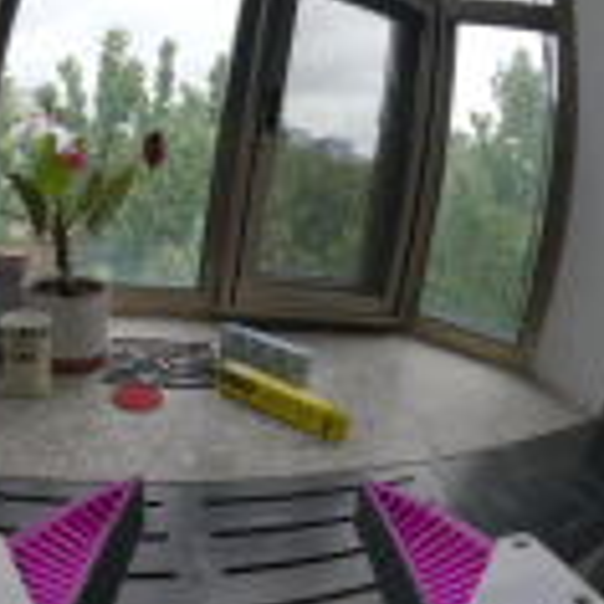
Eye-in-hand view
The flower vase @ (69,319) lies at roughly 72.0 cm from the camera.
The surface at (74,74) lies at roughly 95.0 cm from the camera.
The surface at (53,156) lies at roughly 73.9 cm from the camera.
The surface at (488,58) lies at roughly 121.6 cm from the camera.
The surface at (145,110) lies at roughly 105.8 cm from the camera.
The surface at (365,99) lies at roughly 125.5 cm from the camera.
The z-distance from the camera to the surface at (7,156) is 93.9 cm.
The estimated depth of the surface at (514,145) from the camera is 121.9 cm.
